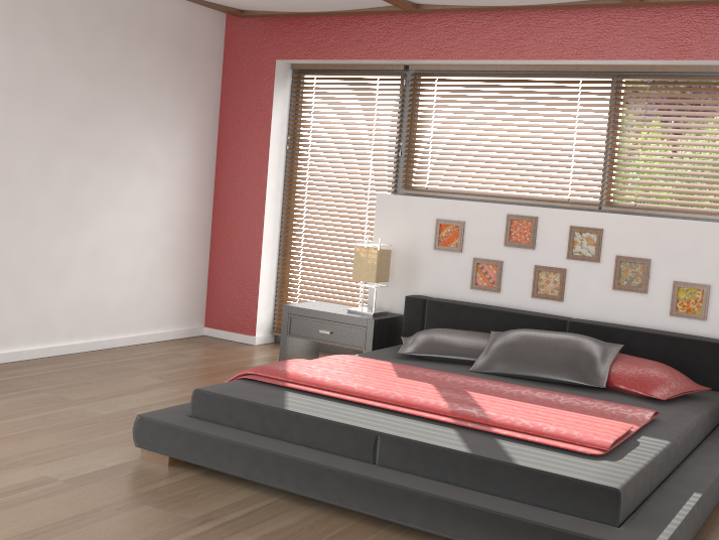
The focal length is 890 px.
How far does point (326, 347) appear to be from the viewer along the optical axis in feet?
21.7

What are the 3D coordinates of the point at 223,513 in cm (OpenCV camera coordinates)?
(-49, 88, 326)

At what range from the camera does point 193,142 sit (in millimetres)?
6609

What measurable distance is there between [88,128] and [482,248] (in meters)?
2.63

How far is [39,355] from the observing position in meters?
5.64

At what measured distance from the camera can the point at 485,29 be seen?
564cm

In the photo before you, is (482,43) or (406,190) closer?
(482,43)

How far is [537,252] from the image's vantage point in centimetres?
540

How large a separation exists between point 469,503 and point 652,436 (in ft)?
3.35

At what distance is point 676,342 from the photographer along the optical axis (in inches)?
189

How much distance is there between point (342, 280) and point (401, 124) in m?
1.19

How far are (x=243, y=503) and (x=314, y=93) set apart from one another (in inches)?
152

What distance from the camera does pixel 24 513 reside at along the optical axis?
10.3ft

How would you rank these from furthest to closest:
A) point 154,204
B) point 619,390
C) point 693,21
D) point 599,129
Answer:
point 154,204 > point 599,129 > point 693,21 > point 619,390

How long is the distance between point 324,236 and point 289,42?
1415 mm

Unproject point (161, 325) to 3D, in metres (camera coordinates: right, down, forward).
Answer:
(-1.44, 0.41, 6.55)

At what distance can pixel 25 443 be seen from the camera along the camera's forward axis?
12.8 ft

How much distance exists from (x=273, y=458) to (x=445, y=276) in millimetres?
2567

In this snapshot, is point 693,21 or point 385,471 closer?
point 385,471

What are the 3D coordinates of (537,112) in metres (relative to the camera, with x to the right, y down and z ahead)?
(1.15, -1.02, 5.73)

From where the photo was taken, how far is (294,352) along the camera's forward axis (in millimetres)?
5960

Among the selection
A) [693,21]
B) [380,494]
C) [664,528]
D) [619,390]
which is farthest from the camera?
[693,21]

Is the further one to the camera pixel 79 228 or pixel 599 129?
pixel 79 228
